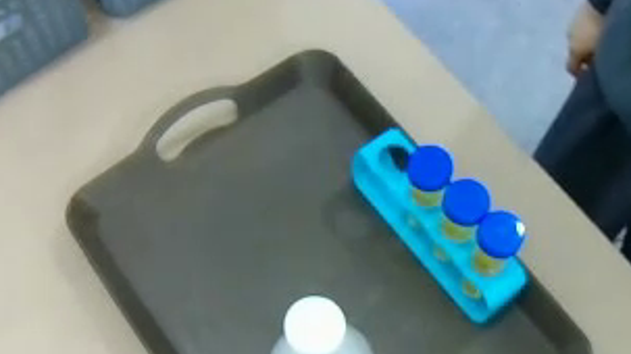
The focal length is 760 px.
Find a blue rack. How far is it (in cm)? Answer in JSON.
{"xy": [375, 175], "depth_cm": 61.4}
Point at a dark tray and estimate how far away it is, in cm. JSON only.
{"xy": [205, 240], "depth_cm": 62.8}
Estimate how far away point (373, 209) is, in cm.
65.3
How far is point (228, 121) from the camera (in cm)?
67.5
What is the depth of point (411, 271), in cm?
63.4
